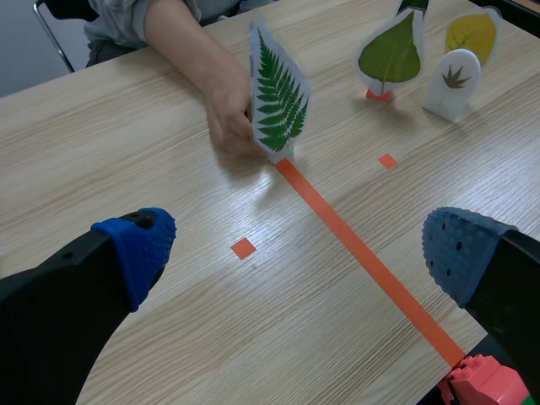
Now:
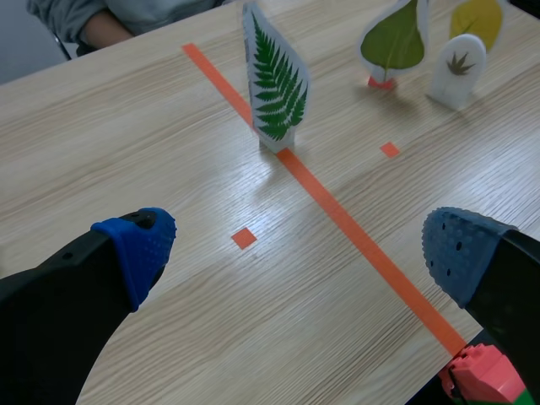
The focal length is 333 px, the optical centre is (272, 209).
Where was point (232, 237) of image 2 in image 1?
[231, 247]
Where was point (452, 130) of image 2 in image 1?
[449, 141]
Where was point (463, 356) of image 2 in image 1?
[462, 367]
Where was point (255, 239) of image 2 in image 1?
[254, 249]
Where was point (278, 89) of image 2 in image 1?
[279, 102]
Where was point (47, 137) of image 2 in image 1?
[49, 147]
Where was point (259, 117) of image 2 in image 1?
[260, 130]
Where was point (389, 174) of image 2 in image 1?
[387, 185]
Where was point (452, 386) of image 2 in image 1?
[452, 398]
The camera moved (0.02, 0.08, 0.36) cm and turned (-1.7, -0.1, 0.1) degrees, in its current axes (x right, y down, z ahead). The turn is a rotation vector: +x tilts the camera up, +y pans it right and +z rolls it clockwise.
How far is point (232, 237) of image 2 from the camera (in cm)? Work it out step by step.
Match in image 1: (231, 247)
Lens distortion: small
With the camera's turn undone = (231, 247) rotated by (1.7, 0.1, -0.1) degrees = (232, 237)
Shift in x = 232 - 232 = 0 px, too small to triangulate
Depth ≈ 35.3 cm
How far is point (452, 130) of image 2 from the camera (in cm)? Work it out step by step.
Match in image 1: (449, 141)
Lens distortion: small
With the camera's turn undone = (449, 141) rotated by (1.7, 0.1, -0.1) degrees = (451, 130)
Shift in x = 451 - 452 = -1 px, too small to triangulate
Depth ≈ 43.3 cm
